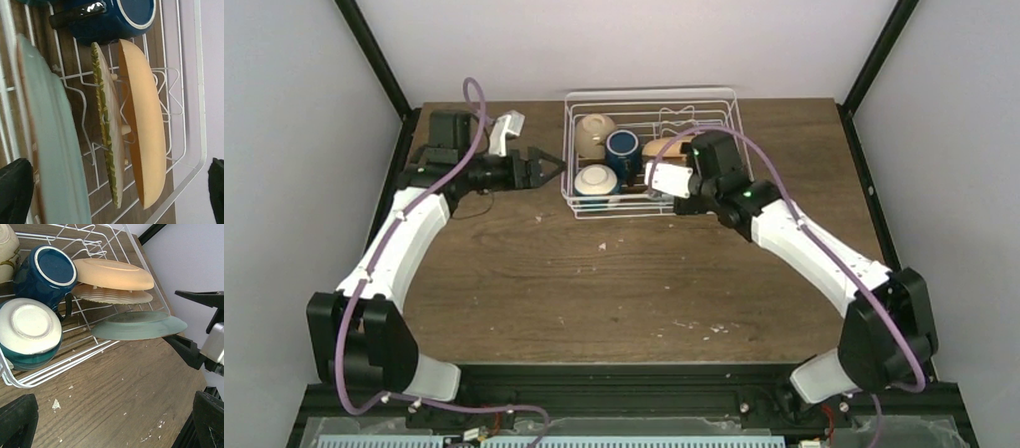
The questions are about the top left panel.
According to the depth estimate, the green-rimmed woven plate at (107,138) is 16.7 cm from the camera.
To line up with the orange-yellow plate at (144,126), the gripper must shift right.
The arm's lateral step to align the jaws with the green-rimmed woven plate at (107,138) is 1.0 cm left.
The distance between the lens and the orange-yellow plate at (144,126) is 17.8 cm.
